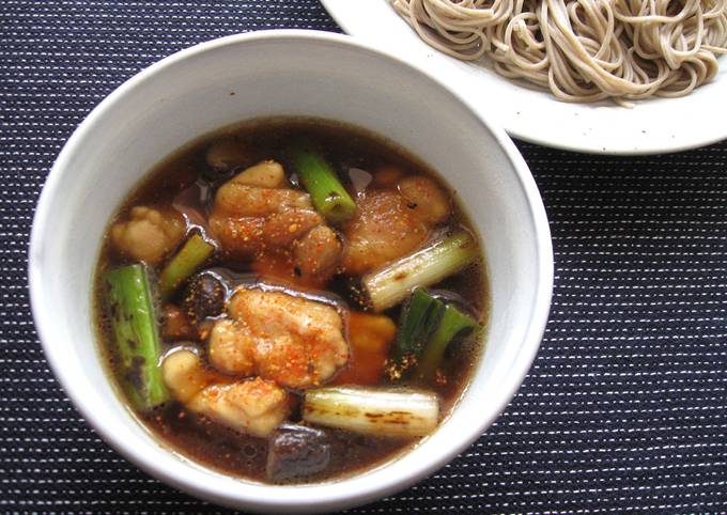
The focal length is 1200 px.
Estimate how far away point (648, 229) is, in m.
0.399
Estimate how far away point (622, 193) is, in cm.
40.2
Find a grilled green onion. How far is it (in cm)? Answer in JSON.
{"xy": [136, 334], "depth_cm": 31.9}
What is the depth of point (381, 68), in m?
0.314
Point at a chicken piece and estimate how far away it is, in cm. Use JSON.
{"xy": [279, 339], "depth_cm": 32.6}
